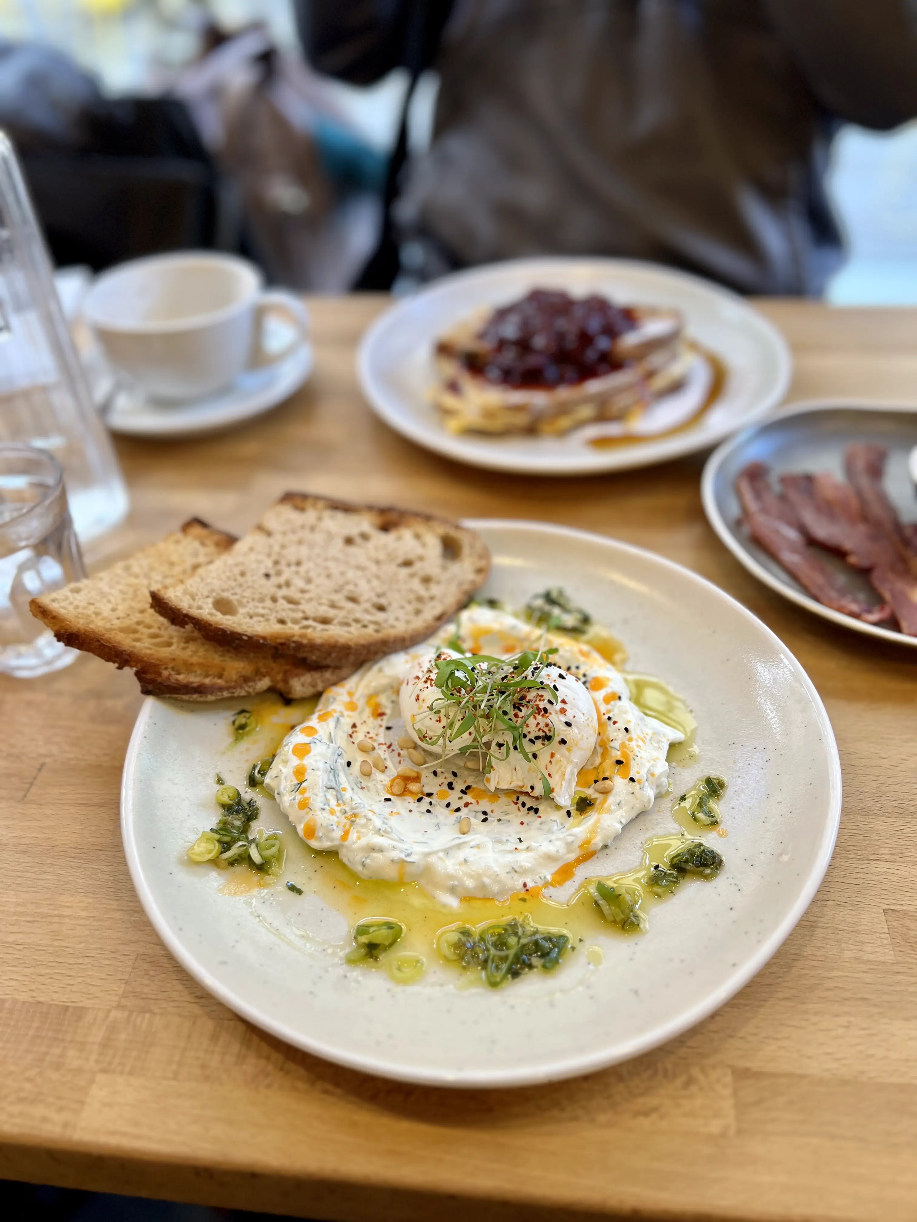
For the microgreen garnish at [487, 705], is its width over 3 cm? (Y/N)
Y
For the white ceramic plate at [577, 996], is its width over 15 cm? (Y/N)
Y
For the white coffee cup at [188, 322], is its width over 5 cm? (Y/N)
Y
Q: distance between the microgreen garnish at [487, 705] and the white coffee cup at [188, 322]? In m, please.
0.312 m
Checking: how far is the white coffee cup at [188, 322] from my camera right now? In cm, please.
66.0 cm
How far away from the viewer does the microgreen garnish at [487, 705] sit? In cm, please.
46.1 cm
